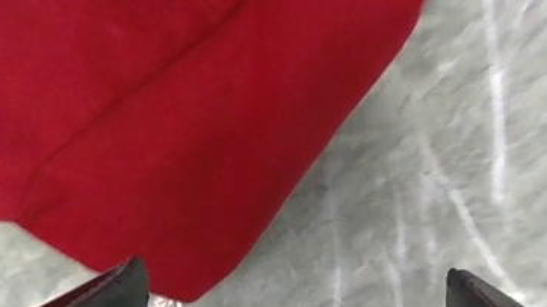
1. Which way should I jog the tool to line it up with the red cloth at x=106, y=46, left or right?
left
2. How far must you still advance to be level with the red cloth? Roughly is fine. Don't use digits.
ninety-three millimetres
